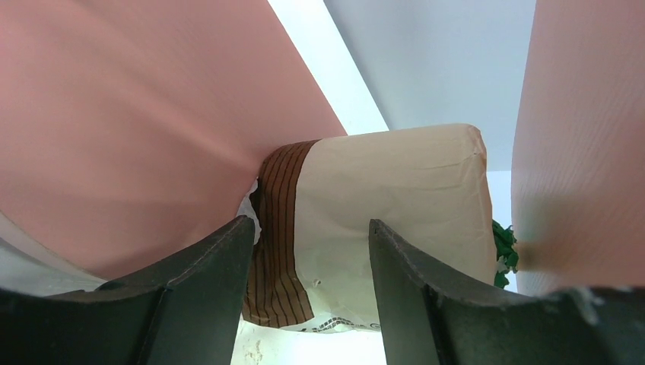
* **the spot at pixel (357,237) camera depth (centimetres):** 15.1
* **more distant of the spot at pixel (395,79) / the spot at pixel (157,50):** spot at pixel (395,79)
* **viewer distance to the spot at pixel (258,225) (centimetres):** 17.2
